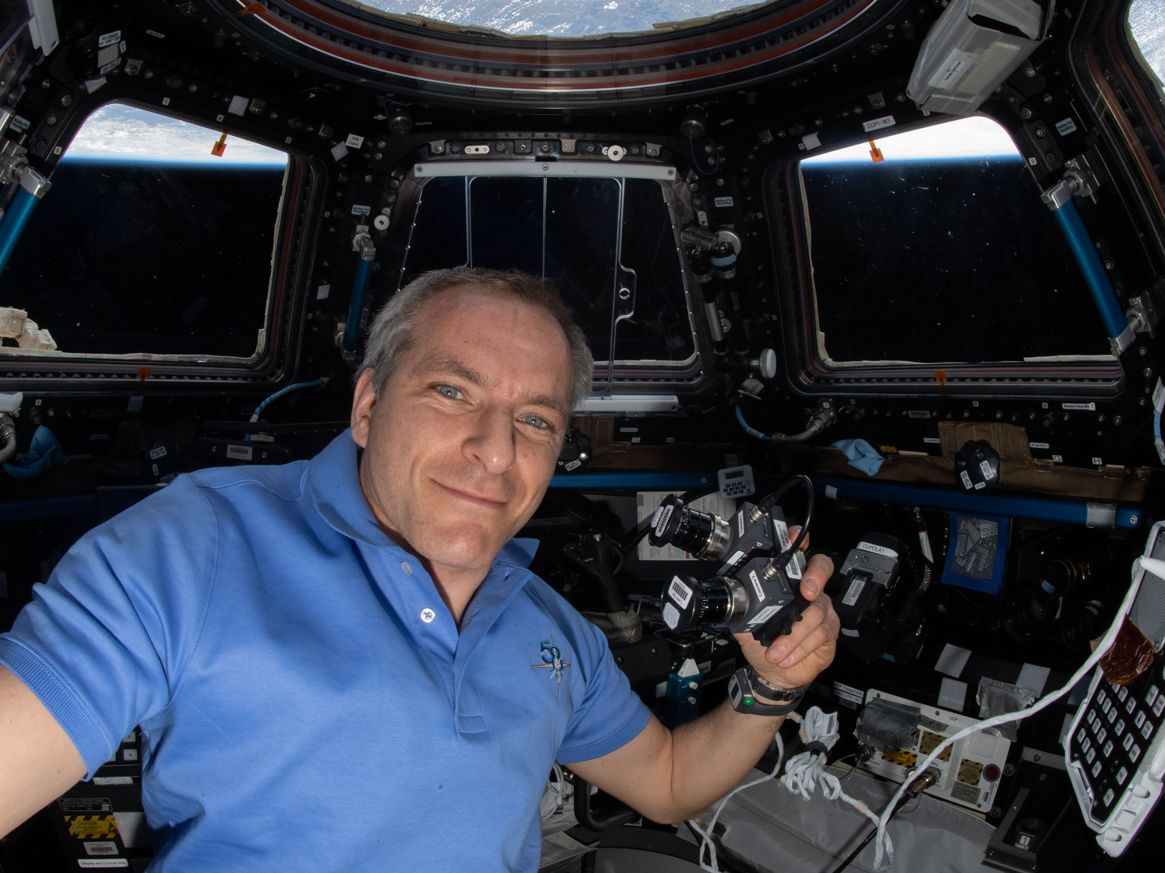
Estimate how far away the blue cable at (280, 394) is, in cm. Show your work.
Edges: (249, 420), (329, 377)
Actual span ≈ 17.5 cm
Apparent span = √((329 - 249)² + (420 - 377)²) = 91 px
Focal length ≈ 690 px
Depth = focal length · actual span / apparent span = 690 · 17.5 / 91 = 132.7 cm
